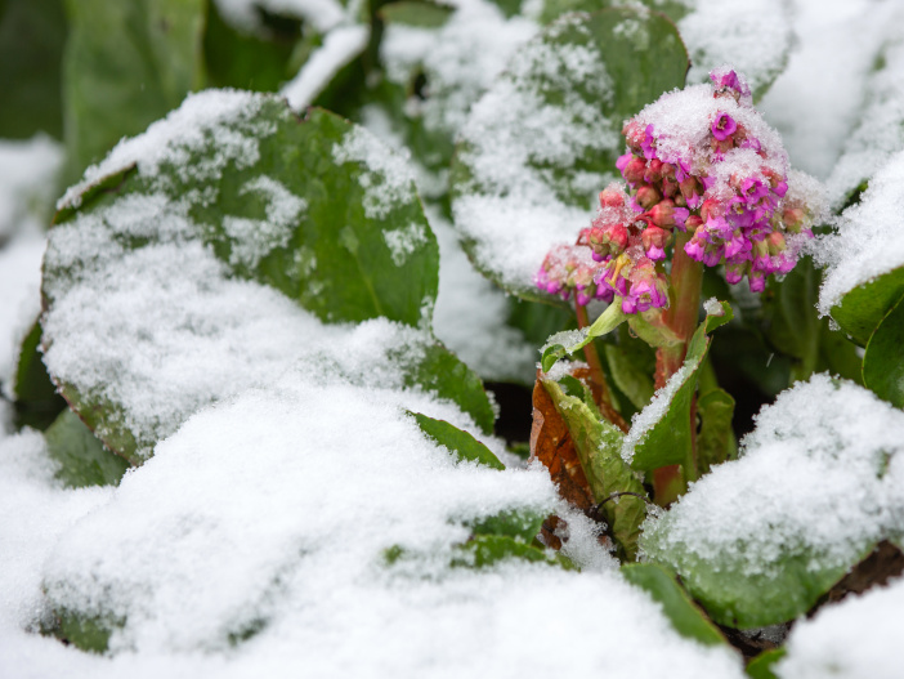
Q1. Estimate the true distance between the large green leaf at (313, 258) and the flower stem at (674, 361).
A1. 139 millimetres or so.

Q2. What's the camera's distance to the large green leaf at (313, 258)?
A2. Roughly 364 millimetres.

Q3. Quick check: how far is the bergenia plant at (683, 232) from the snow-covered leaf at (240, 268)?
A3. About 164 millimetres, straight-line.

Q4. How far does the camera sit from the flower stem at (674, 361)?
A4. Estimated at 308 millimetres.

Q5. is the camera less than 500 millimetres away from the bergenia plant at (683, 232)
Return a boolean.
A5. True

